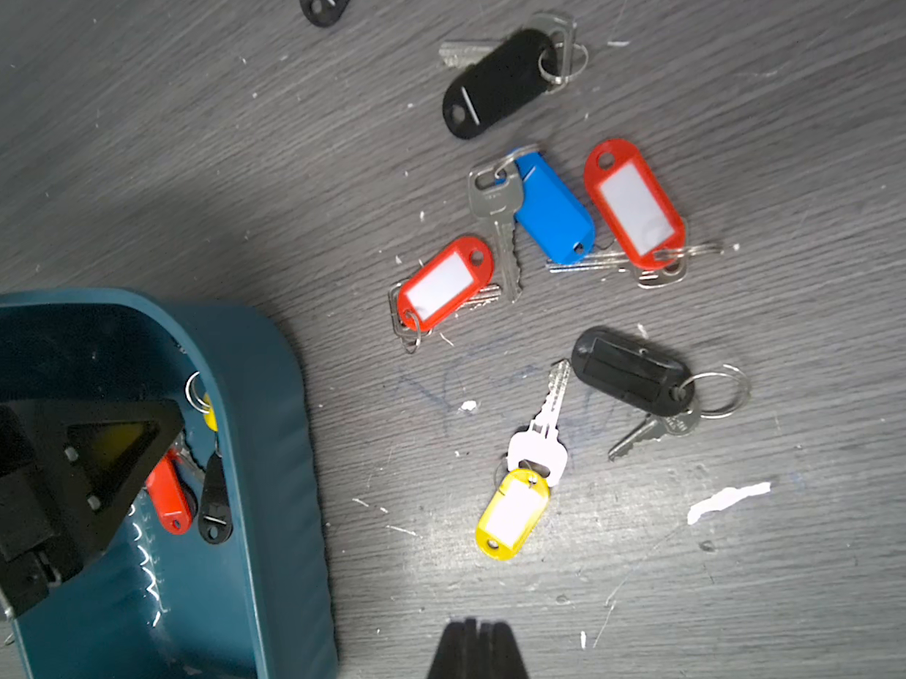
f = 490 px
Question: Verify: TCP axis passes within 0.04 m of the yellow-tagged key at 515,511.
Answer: No.

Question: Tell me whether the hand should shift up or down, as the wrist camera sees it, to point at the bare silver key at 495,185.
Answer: For pointing at the bare silver key at 495,185, the required shift in the wrist image is up.

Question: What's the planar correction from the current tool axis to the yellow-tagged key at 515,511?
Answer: In the tool frame, pointing the fingers straight at the yellow-tagged key at 515,511 calls for a shift of 0.009 m to the right and 0.069 m down.

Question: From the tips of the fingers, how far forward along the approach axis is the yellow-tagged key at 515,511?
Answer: Projected onto the approach axis, the distance from the fingertips to the yellow-tagged key at 515,511 comes to 0.110 m.

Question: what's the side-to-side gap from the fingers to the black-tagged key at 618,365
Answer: The arm's lateral step to align the jaws with the black-tagged key at 618,365 is 0.049 m to the right.

